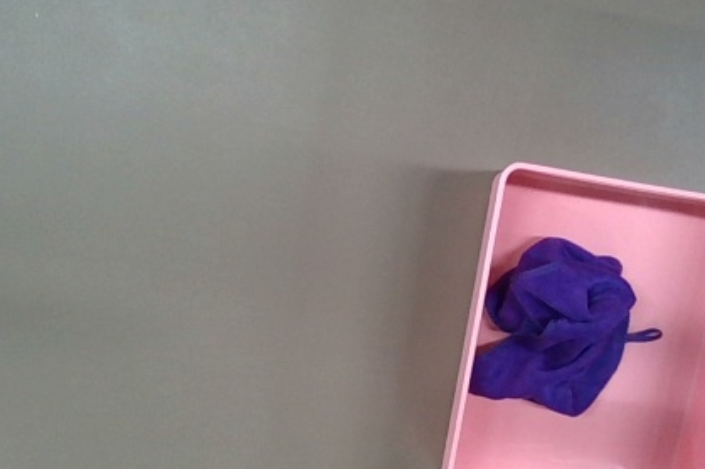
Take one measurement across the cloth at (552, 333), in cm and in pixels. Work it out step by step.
Actual span ~ 16.6 cm
Opposite edges: (488, 398), (620, 266)
Span in pixels = sqrt((620 - 488)**2 + (398 - 266)**2) = 187 px
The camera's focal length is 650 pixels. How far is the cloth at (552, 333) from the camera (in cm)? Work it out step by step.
Distance = focal length * actual span / span in pixels = 650 * 16.6 / 187 = 57.7 cm
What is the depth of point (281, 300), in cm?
58.8
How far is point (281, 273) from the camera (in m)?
0.58
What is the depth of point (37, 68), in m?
0.55
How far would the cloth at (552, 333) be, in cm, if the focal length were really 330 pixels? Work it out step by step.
Distance = focal length * actual span / span in pixels = 330 * 16.6 / 187 = 29.3 cm
